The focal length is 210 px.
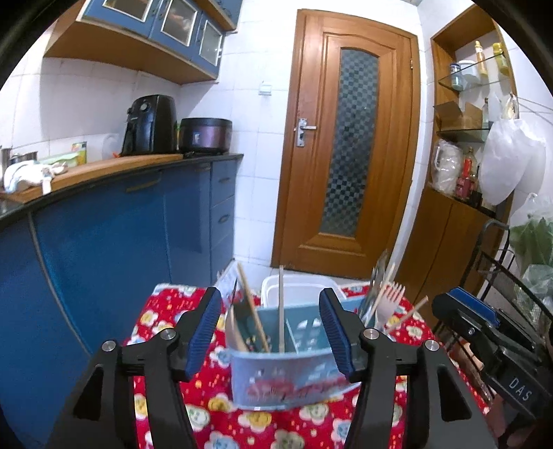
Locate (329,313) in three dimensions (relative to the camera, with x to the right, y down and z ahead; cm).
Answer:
(2.6, 4.4, 9.7)

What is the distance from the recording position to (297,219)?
4.668 feet

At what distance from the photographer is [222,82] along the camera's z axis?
120.0cm

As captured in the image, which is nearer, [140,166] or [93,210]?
[93,210]

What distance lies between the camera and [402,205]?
1.280 meters

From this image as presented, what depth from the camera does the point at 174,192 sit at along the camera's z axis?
728 mm

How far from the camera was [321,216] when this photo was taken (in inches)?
54.97

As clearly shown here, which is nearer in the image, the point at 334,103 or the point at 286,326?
the point at 286,326

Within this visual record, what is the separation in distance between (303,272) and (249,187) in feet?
2.363

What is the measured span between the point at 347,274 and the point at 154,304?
139.6 centimetres

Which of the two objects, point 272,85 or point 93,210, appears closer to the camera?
point 93,210

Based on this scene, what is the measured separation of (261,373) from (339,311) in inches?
5.08

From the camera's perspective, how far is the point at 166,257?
28.94 inches

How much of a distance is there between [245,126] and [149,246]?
1.004 metres

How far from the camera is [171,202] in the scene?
0.717 m

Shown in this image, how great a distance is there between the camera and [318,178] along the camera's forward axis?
131.7cm

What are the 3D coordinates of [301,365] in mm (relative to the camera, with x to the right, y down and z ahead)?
(24, 128, 165)

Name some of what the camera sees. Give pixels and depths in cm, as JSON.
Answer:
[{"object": "red flowered cloth", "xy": [165, 311], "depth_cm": 34.2}, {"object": "wooden chopstick", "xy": [281, 307], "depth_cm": 21.3}, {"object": "white basket", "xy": [297, 287], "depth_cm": 37.1}, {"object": "blue utensil caddy", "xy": [287, 360], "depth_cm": 15.8}]
